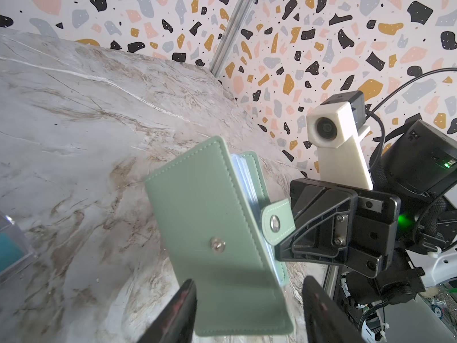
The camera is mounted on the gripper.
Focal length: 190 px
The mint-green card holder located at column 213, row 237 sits 3.2 cm from the gripper's fingertips.
